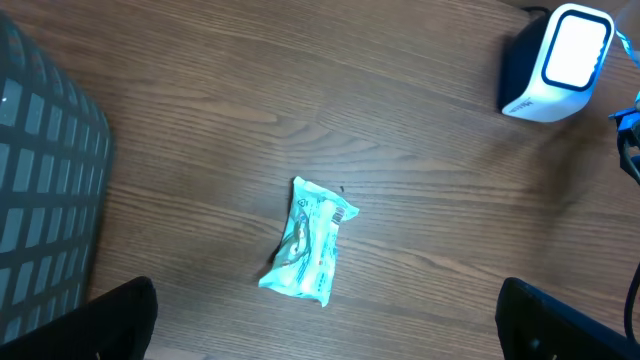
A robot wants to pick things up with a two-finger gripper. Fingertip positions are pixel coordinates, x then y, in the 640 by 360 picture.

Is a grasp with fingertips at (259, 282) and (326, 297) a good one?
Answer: No

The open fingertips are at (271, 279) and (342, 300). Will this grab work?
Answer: No

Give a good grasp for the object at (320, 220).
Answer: [[280, 228], [343, 251]]

